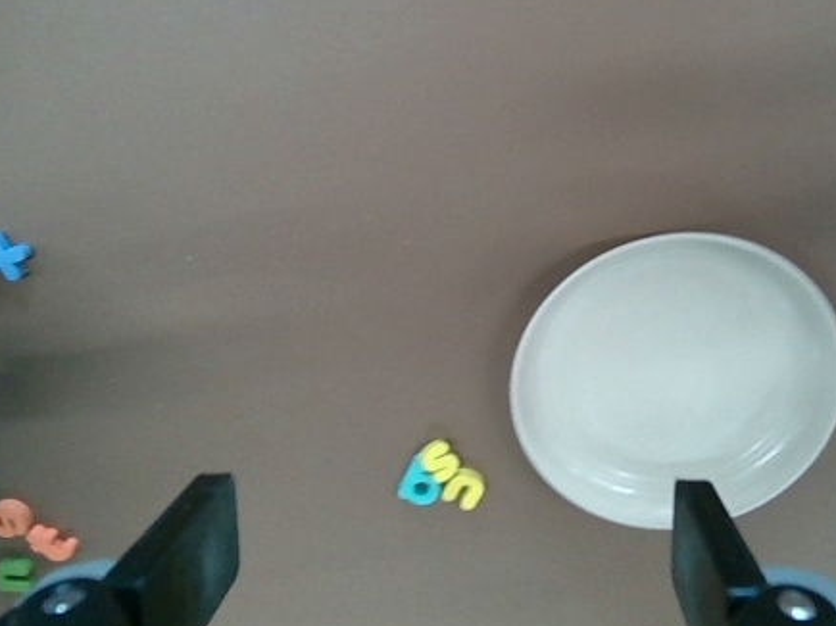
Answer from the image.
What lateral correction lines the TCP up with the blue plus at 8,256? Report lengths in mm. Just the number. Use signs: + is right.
-285
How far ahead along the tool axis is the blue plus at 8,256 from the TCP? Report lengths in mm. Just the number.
280
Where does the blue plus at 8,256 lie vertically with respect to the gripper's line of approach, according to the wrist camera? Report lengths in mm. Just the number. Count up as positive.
10
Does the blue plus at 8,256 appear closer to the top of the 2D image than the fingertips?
yes
